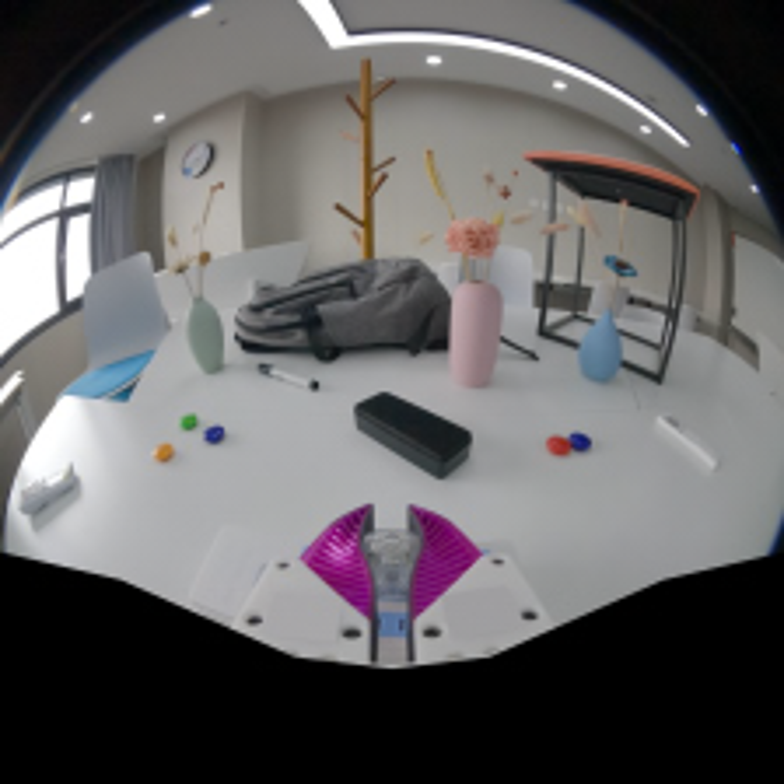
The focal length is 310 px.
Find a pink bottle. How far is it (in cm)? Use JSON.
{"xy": [477, 306], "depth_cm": 40.0}
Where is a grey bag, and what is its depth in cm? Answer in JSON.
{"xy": [376, 299], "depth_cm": 54.2}
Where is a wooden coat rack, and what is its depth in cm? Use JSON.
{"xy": [372, 183], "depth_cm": 93.5}
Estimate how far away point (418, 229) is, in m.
2.337
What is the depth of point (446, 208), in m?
2.231
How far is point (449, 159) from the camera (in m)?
2.006
